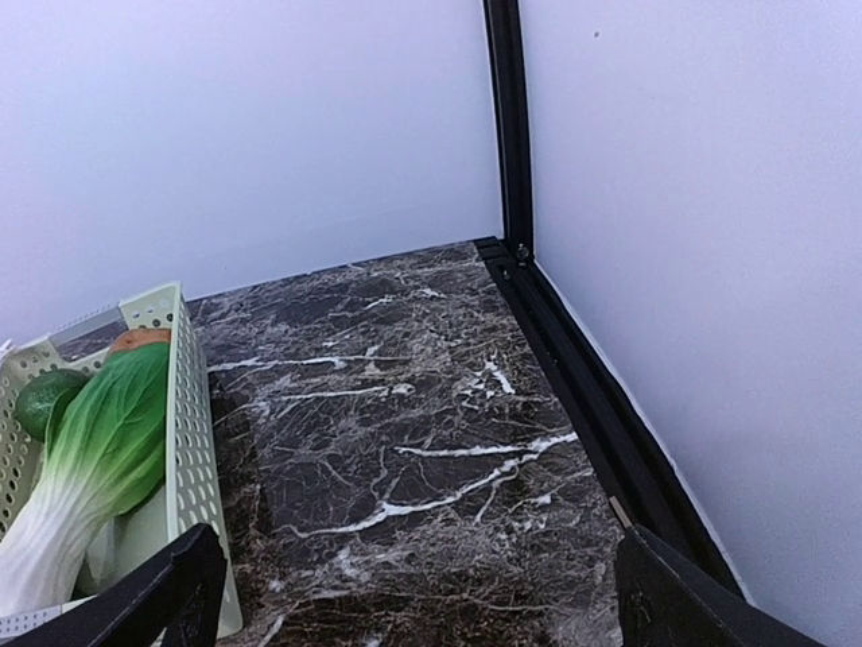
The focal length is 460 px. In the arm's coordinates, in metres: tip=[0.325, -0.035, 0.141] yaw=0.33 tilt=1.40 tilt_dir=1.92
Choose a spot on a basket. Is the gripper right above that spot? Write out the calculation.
Basket: at (186, 502)
Going straight down, the gripper lands: below the image
Error right in the image ~ -0.123 m
Error up in the image ~ 0.062 m
Image right, in the arm's axes = (cos(yaw), sin(yaw)) = (cos(0.33), sin(0.33)) = (0.946, 0.324)
Image up, in the arm's axes = (-sin(yaw), cos(yaw)) = (-0.324, 0.946)
Move = error right * image right + error up * image up = -0.123 * (0.946, 0.324) + 0.062 * (-0.324, 0.946) = (-0.136, 0.019) m
Target = tip + move = (0.325, -0.035) + (-0.136, 0.019) = (0.189, -0.016) m
Distance to move = sqrt((-0.136)**2 + 0.019**2) = 0.137 m
Lined up (within 0.02 m)? 0.137 >= 0.02, so no
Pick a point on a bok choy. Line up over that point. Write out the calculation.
Bok choy: at (103, 465)
Going straight down, the gripper lands: below the image
Error right in the image ~ -0.204 m
Error up in the image ~ 0.089 m
Image right, in the arm's axes = (cos(yaw), sin(yaw)) = (cos(0.33), sin(0.33)) = (0.946, 0.324)
Image up, in the arm's axes = (-sin(yaw), cos(yaw)) = (-0.324, 0.946)
Move = error right * image right + error up * image up = -0.204 * (0.946, 0.324) + 0.089 * (-0.324, 0.946) = (-0.222, 0.018) m
Target = tip + move = (0.325, -0.035) + (-0.222, 0.018) = (0.103, -0.017) m
Distance to move = sqrt((-0.222)**2 + 0.018**2) = 0.223 m
Lined up to begin with (within 0.02 m)? 0.223 >= 0.02, so no
